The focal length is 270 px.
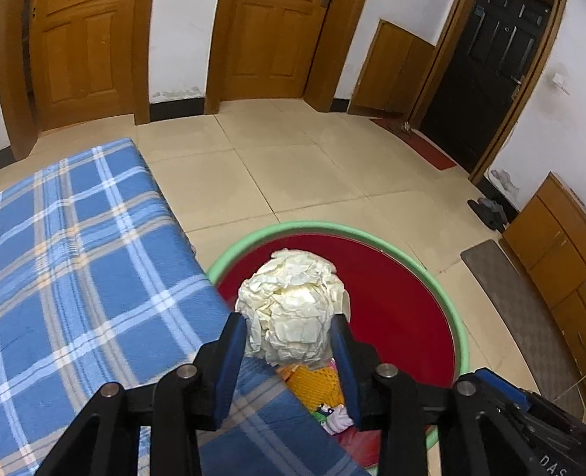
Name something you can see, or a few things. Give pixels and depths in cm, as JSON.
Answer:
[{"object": "red bin", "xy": [404, 307], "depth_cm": 27.5}]

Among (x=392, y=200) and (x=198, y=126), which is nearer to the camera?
(x=392, y=200)

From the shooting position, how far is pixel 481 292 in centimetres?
102.2

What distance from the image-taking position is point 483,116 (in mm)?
1700

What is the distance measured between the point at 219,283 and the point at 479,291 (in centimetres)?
125.3

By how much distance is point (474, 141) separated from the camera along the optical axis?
1857 millimetres

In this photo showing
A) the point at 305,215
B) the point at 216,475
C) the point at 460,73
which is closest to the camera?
the point at 216,475

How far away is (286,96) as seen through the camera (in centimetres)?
197.1

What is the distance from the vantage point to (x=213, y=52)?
1245 millimetres

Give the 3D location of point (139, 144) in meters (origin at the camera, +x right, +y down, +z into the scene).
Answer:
(-0.815, -0.507, 1.201)

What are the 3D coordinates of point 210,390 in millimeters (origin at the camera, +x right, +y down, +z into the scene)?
(-24, 44, 66)

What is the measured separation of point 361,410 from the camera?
0.198 ft

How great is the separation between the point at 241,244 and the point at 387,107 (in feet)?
8.068

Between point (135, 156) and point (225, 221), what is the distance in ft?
2.367

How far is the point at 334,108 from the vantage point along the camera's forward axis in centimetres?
198.3

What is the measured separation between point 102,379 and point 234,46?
1.925m

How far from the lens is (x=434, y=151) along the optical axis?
2.054 meters

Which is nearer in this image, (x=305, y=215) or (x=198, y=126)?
(x=305, y=215)
